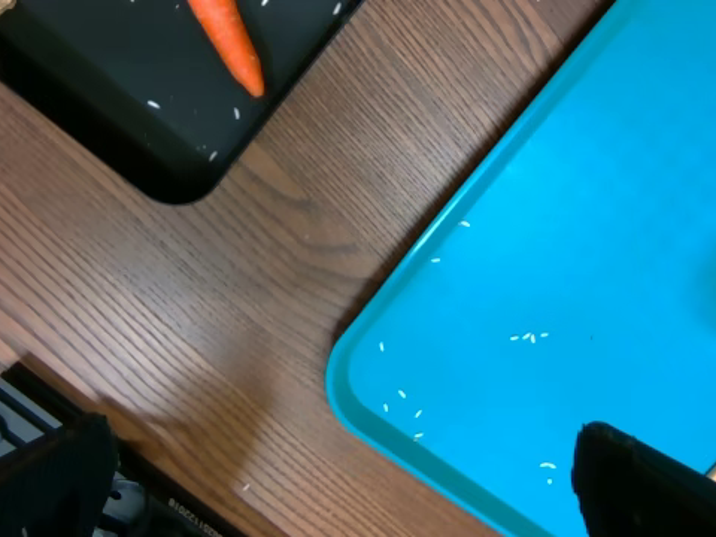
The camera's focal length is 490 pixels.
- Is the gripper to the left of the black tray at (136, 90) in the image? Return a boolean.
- False
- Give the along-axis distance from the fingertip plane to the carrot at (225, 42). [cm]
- Approximately 19.6 cm
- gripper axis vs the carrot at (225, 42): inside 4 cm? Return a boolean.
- False
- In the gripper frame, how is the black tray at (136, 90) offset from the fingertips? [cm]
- Left 11.4 cm / up 4.4 cm / forward 20.9 cm
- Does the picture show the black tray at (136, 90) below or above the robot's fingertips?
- Above
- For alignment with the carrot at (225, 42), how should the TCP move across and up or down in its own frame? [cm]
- Left 6.0 cm / up 6.8 cm
